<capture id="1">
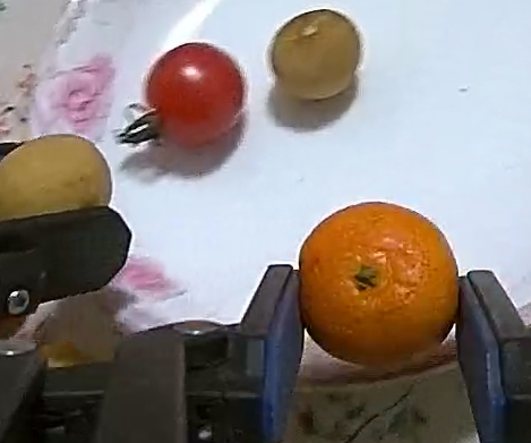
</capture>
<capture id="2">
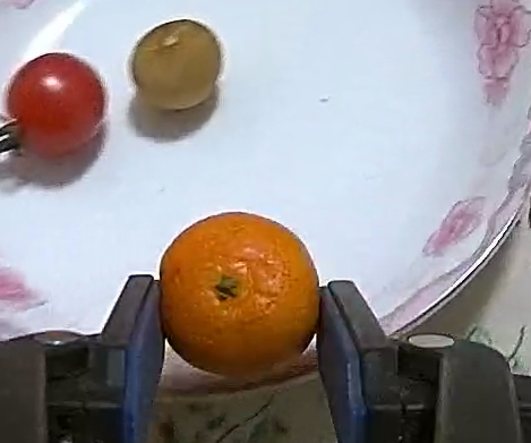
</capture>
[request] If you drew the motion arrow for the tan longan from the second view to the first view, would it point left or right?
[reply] right
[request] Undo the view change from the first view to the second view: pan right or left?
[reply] left
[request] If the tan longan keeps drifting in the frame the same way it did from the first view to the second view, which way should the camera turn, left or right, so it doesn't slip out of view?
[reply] left
